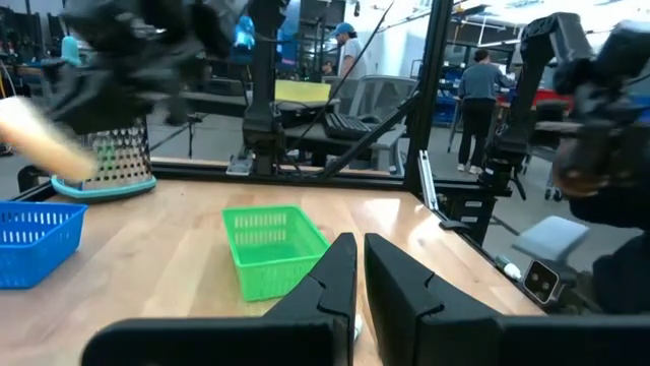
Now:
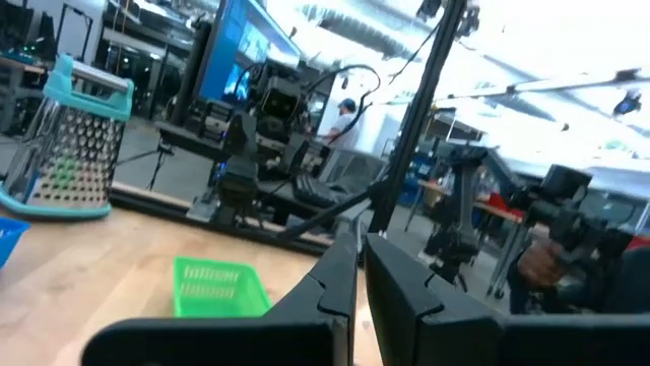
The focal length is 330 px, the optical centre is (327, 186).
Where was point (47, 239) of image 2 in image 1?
[108, 217]
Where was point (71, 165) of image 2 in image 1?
[109, 146]
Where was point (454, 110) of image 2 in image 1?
[484, 7]
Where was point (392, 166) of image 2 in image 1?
[421, 79]
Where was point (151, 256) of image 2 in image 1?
[203, 215]
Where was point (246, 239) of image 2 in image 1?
[287, 184]
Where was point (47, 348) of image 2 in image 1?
[132, 304]
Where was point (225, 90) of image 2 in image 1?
[235, 43]
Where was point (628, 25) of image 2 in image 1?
out of view
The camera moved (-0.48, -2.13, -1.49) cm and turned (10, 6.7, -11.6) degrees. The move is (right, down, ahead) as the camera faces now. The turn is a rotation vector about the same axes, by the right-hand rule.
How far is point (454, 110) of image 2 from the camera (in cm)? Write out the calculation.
Match in image 1: (484, 7)
Lens distortion: small
With the camera's turn undone = (484, 7) rotated by (-10, -6.7, 11.6) degrees = (454, 109)
Shift in y = 109 - 110 = -1 px, too small to triangulate
Depth by eye ~ 482.9 cm
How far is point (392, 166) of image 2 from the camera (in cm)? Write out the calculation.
Match in image 1: (421, 79)
Lens distortion: small
With the camera's turn undone = (421, 79) rotated by (-10, -6.7, 11.6) degrees = (391, 157)
Shift in y = 157 - 166 = -9 px, too small to triangulate
Depth by eye ~ 80.9 cm
